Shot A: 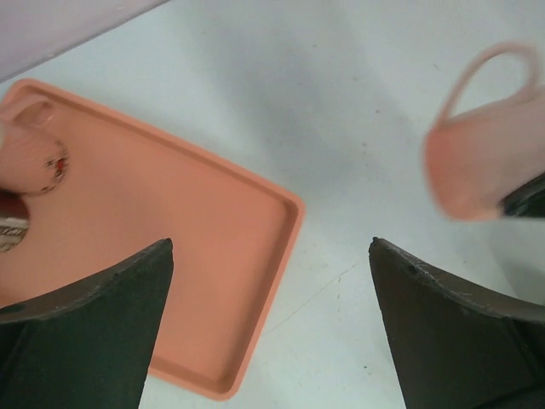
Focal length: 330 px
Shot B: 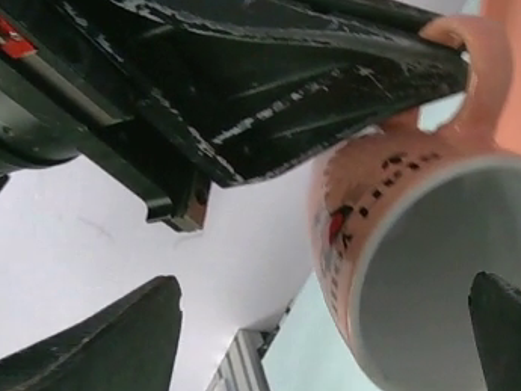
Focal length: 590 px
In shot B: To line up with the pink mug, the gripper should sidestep right.
